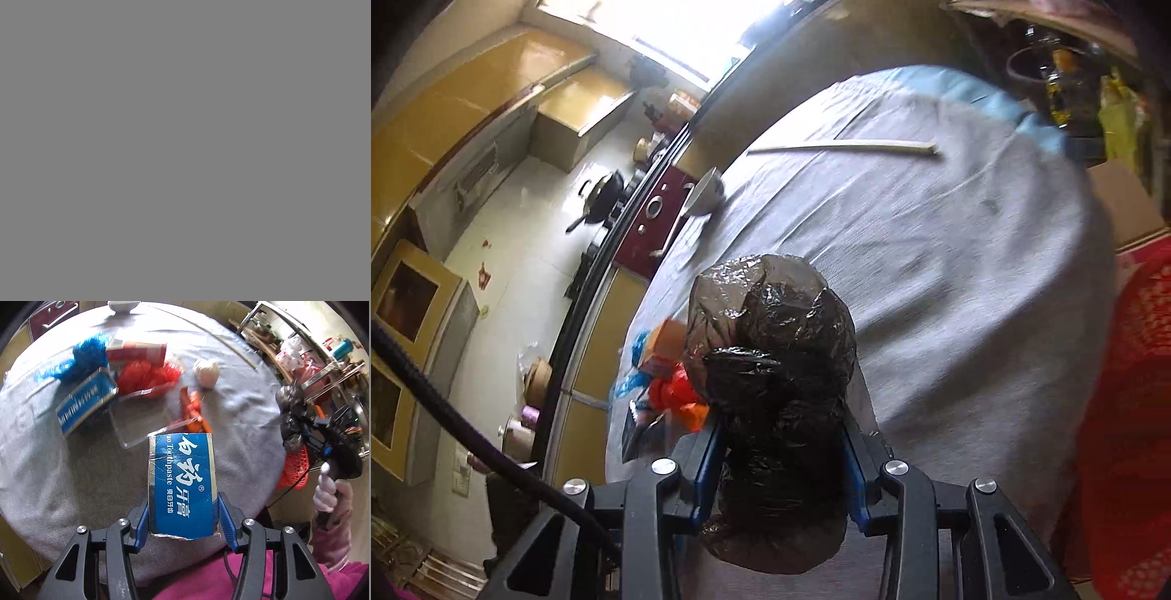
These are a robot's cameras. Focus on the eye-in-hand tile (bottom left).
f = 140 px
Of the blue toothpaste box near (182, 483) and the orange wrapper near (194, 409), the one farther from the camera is the orange wrapper.
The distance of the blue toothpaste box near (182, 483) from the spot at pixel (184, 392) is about 12.7 centimeters.
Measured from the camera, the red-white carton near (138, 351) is 13.1 centimeters away.
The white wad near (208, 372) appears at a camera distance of 18.7 centimeters.
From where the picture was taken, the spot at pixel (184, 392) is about 17.4 centimeters away.
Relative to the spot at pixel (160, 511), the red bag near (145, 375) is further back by 4.6 centimeters.
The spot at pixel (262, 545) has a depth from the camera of 5.4 centimeters.
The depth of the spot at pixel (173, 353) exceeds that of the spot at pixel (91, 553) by 17.5 centimeters.
